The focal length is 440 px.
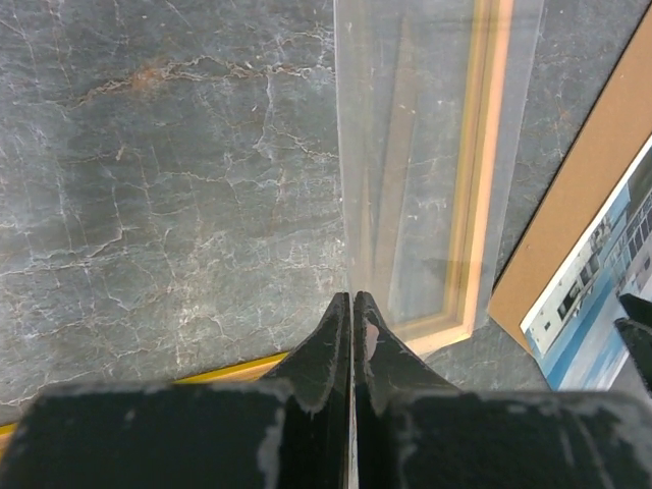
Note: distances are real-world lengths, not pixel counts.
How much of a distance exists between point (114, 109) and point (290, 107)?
0.295 feet

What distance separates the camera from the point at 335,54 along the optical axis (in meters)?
0.259

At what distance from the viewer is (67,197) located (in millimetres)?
204

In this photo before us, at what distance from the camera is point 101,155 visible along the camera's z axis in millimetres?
208

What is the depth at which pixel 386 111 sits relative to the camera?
28.7cm

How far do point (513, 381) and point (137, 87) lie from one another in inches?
17.07

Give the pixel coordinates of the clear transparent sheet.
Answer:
(408, 153)

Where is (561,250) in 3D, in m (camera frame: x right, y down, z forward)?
(0.246, 0.006, 0.441)

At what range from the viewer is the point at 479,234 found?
13.28 inches

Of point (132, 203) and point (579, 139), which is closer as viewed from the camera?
point (132, 203)

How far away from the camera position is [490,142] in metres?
0.320

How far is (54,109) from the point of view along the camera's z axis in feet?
0.639

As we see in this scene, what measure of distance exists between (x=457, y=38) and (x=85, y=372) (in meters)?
0.309

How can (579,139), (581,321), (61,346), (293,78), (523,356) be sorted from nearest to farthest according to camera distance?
(61,346) < (293,78) < (579,139) < (523,356) < (581,321)

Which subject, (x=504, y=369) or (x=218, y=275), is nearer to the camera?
(x=218, y=275)

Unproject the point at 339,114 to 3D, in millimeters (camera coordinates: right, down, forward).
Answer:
(9, -79, 270)

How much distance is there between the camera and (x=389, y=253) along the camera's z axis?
317 mm

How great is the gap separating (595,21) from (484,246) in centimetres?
24.0
